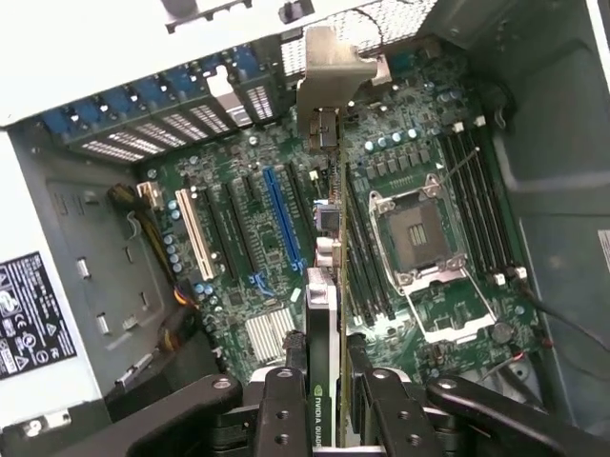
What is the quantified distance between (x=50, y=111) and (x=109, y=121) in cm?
3.2

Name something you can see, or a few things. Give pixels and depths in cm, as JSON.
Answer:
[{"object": "gpu", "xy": [325, 306], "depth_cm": 13.7}, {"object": "processor socket", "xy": [415, 233], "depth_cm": 35.4}, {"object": "motherboard", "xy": [238, 191], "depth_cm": 35.4}]

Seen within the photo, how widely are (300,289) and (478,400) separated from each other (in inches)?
10.62

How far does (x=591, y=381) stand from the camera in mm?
312

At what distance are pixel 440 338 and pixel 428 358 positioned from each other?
59 millimetres

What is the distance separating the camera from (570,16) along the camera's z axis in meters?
0.216

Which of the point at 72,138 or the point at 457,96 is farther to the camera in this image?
the point at 457,96

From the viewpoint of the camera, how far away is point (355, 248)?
0.354 metres

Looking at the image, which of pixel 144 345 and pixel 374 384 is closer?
pixel 374 384

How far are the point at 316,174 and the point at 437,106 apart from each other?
5.19 inches

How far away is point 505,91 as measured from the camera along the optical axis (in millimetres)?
306

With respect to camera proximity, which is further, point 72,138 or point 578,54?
point 72,138

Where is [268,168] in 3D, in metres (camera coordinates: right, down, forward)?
(-0.033, -0.061, 0.350)

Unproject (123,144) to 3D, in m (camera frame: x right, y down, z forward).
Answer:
(-0.138, -0.068, 0.285)

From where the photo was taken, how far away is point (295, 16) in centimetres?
19.9

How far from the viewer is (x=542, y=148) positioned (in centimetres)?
28.6

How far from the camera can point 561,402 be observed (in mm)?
366

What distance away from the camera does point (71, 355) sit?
0.710 feet
